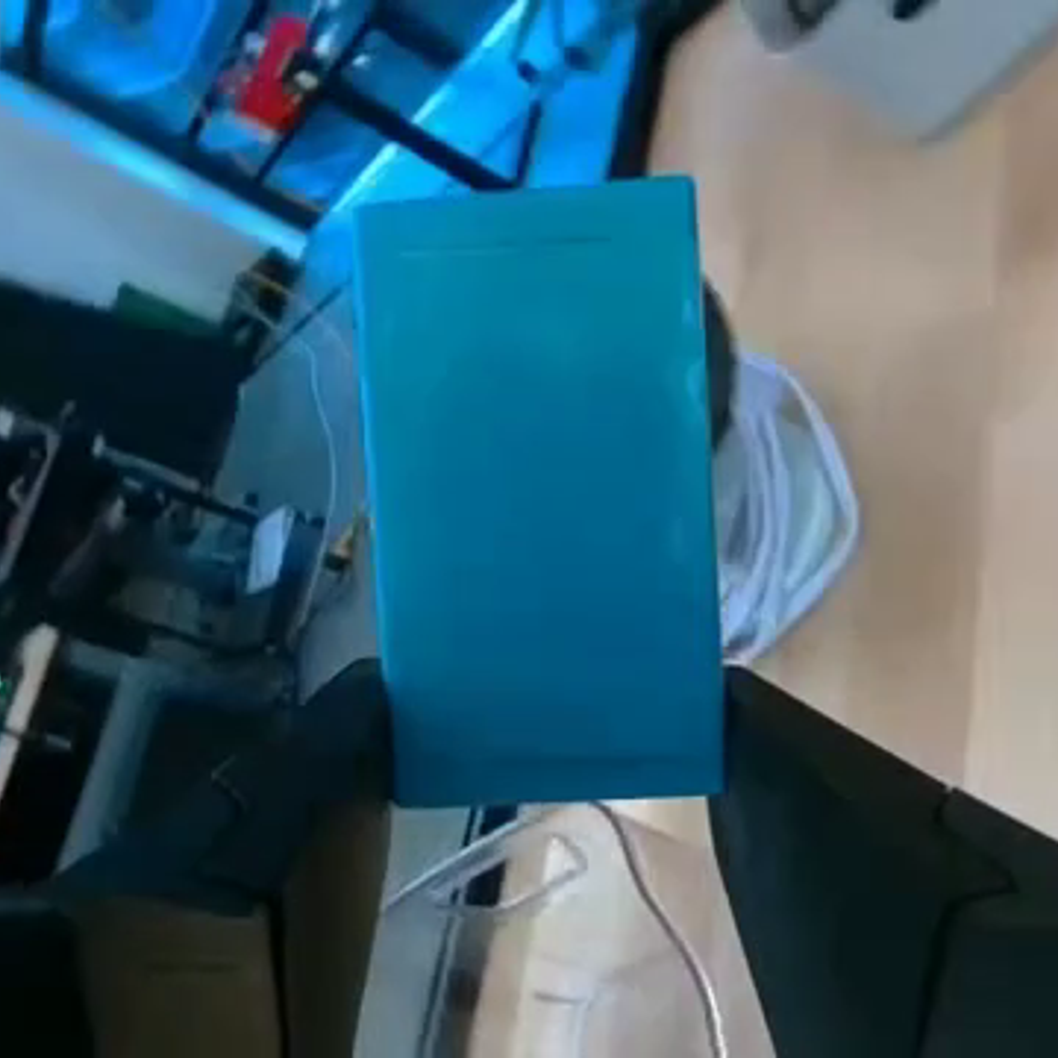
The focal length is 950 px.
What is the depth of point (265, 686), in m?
3.275
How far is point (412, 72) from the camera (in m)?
4.072
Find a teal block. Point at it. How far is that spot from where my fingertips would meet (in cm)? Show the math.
Where the fingertips would meet: at (543, 705), depth ≈ 11.0 cm
Teal block: at (542, 486), depth ≈ 9.4 cm
Ahead = object depth - fingertip depth = 9.4 - 11.0 = -1.6 cm
Right of the fingertips ≈ -0.2 cm
Down from the fingertips ≈ -2.4 cm
Total distance = √(ahead² + right² + down²) = √((-1.6)² + (-0.2)² + (-2.4)²) = 2.9 cm
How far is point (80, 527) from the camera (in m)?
3.372
